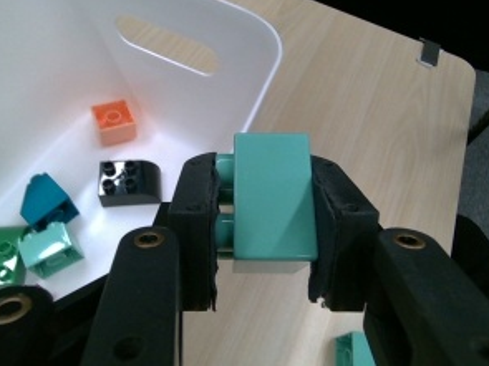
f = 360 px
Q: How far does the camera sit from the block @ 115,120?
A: 12.2 inches
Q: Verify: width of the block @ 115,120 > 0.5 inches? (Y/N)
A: Y
